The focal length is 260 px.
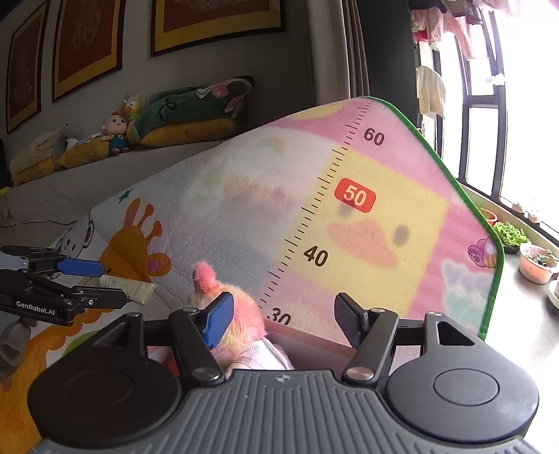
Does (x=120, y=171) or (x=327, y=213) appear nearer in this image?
(x=327, y=213)

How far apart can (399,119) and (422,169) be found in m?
0.091

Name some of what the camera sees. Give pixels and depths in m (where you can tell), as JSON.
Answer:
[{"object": "colourful play mat", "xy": [349, 210], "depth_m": 0.352}, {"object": "white tube", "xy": [129, 287], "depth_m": 0.394}, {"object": "plush toy", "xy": [238, 314]}]

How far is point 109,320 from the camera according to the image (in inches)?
13.39

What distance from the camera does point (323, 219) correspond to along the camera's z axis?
13.99 inches

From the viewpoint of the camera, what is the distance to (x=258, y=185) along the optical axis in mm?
380

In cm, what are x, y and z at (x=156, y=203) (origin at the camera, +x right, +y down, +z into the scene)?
(-22.9, -5.9, 42.7)

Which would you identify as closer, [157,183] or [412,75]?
[157,183]

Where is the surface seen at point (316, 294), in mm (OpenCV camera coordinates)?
(43, 77, 337)

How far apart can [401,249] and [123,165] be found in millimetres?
1192

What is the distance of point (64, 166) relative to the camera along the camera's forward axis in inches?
42.92

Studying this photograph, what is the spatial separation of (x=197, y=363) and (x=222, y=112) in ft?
3.246

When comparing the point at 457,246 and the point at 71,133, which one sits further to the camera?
the point at 71,133

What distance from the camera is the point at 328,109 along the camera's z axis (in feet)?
1.306

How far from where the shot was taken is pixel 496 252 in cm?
28.2

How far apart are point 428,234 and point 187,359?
0.351 metres

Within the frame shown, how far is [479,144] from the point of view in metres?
2.023

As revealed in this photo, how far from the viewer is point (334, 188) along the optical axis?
14.12 inches
